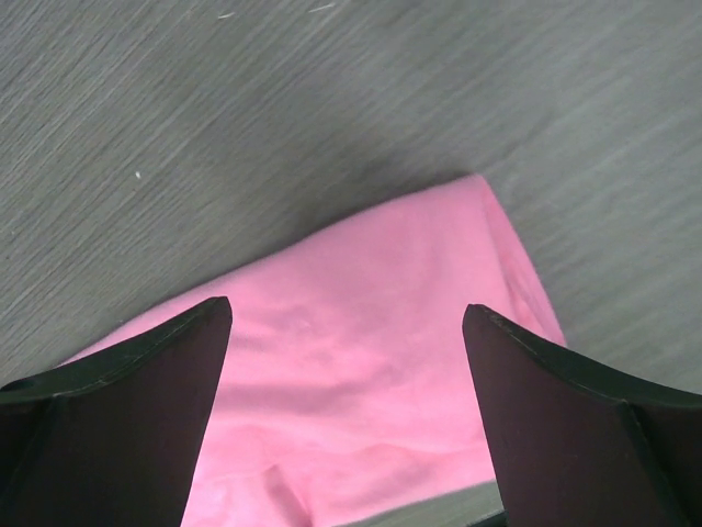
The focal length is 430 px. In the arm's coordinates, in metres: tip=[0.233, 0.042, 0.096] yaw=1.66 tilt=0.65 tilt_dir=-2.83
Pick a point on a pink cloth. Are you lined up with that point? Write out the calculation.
Pink cloth: at (344, 422)
Going straight down, the gripper lands at: (372, 259)
Error right in the image ≈ -0.014 m
Error up in the image ≈ -0.096 m
Image right, in the arm's axes = (cos(yaw), sin(yaw)) = (cos(1.66), sin(1.66)) = (-0.089, 0.996)
Image up, in the arm's axes = (-sin(yaw), cos(yaw)) = (-0.996, -0.089)
Move = error right × image right + error up × image up = -0.014 × (-0.089, 0.996) + (-0.096) × (-0.996, -0.089) = (0.097, -0.005) m
New position = tip + move = (0.233, 0.042) + (0.097, -0.005) = (0.330, 0.037) m
Distance to move = √(0.097² + (-0.005)²) = 0.097 m
Lined up (within 0.02 m)? 0.097 ≥ 0.02, so no
